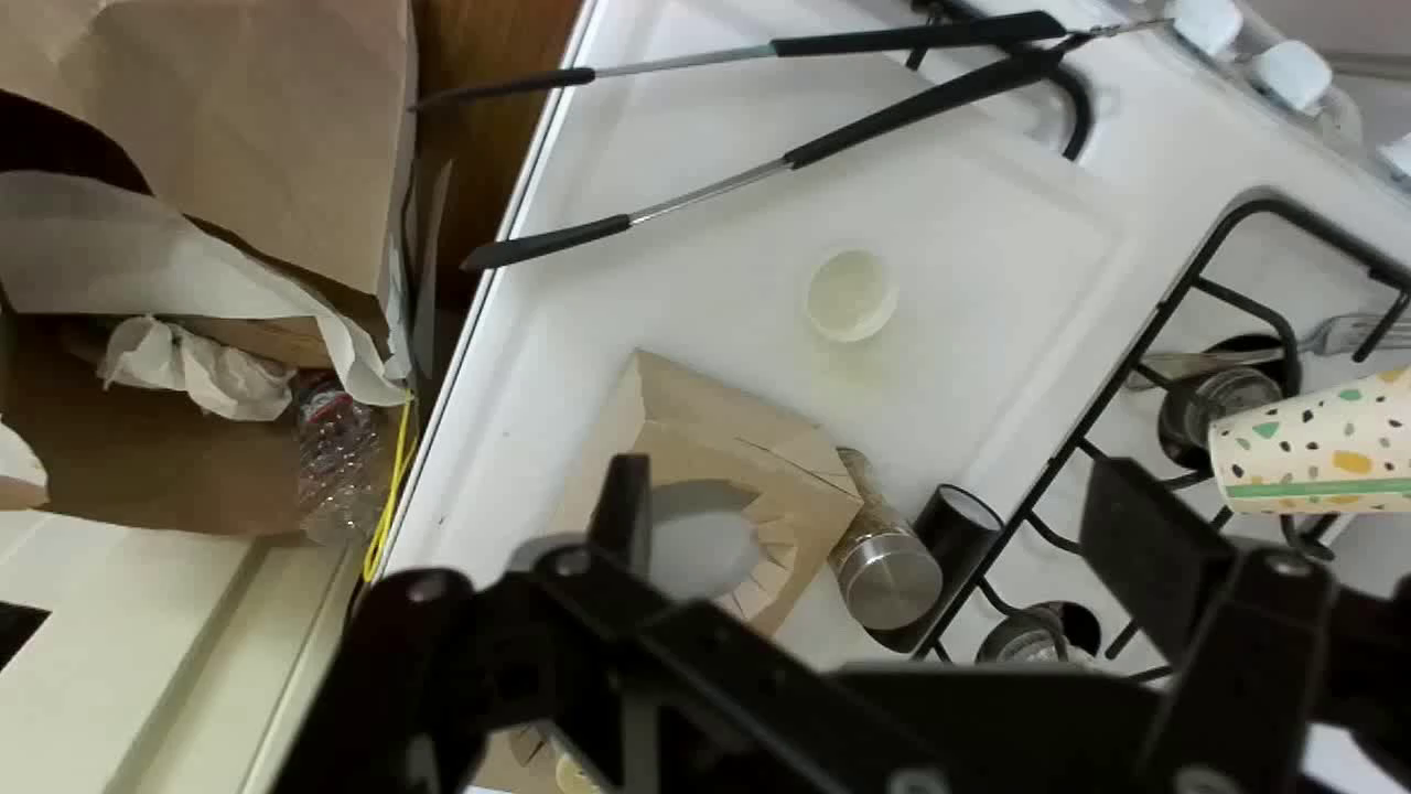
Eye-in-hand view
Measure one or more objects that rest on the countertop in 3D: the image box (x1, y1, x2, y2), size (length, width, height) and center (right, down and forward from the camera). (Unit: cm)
1. white plastic cup: [804, 248, 900, 343], [4.1, 3.8, 1.5], [6.8, -4.8, 38.3] cm

